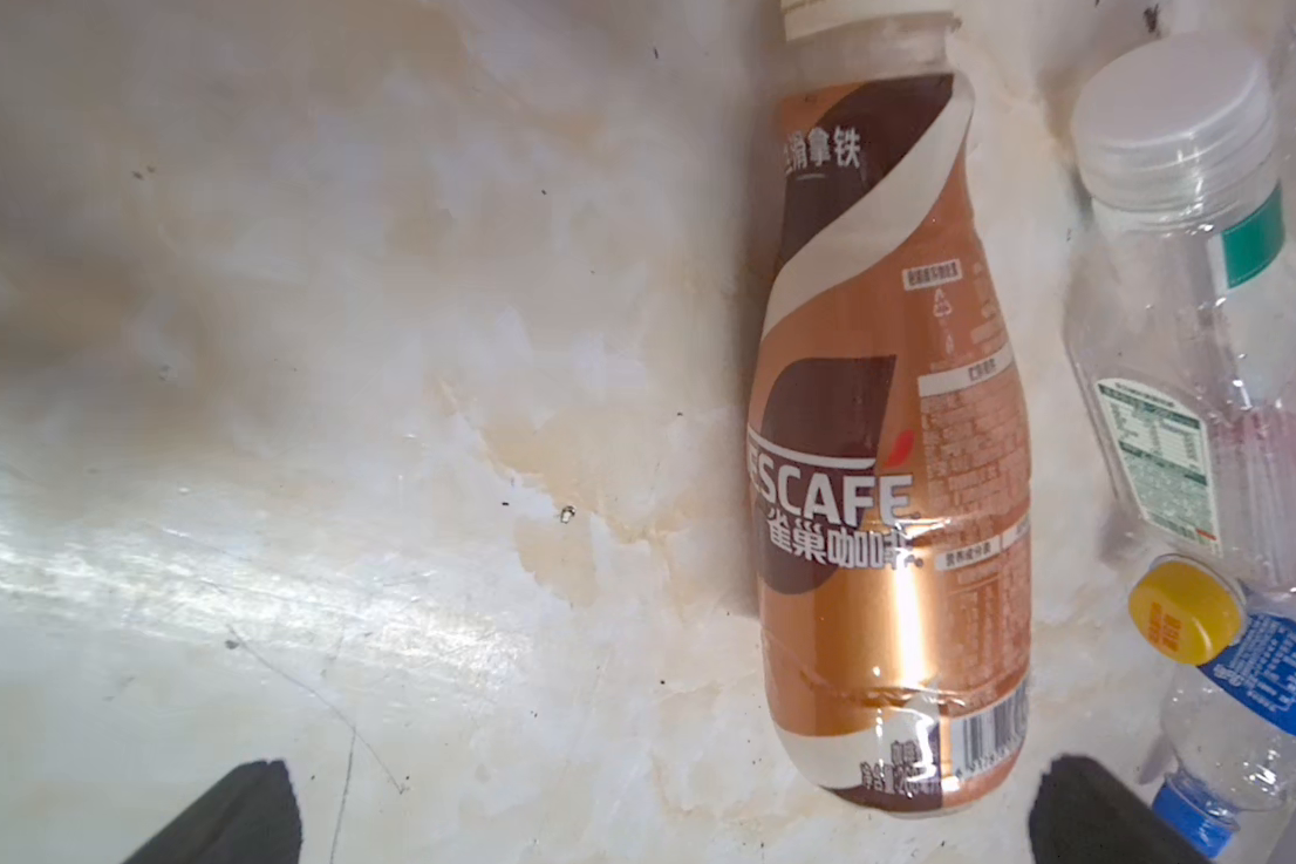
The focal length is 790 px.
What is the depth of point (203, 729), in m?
0.14
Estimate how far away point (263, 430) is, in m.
0.13
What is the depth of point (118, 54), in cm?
11.0
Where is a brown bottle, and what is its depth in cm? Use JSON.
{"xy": [892, 475], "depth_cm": 15.1}
